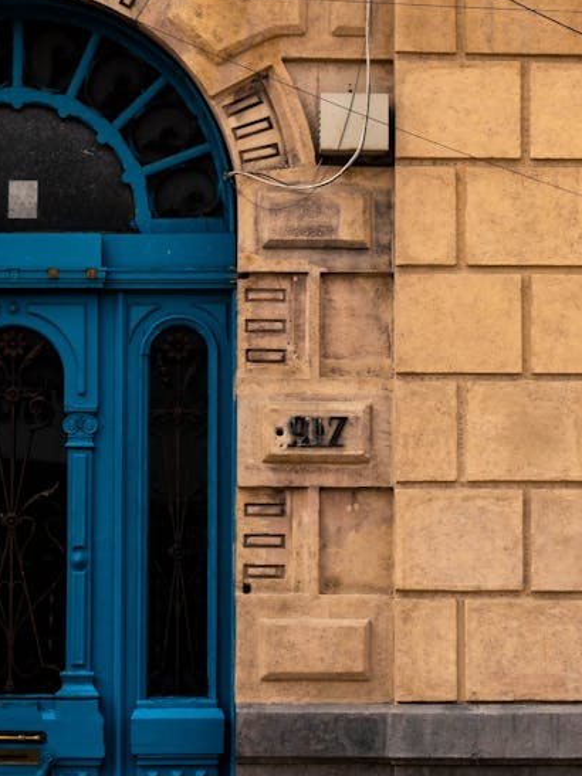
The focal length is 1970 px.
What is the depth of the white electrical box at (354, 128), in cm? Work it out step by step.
Opposite edges: (318, 124), (391, 124)
Physical span ≈ 35.0 cm
Span in pixels = 391 − 318 = 73 px
Depth = focal length × physical span ÷ span in pixels = 1970 × 35.0 ÷ 73 = 944.5 cm
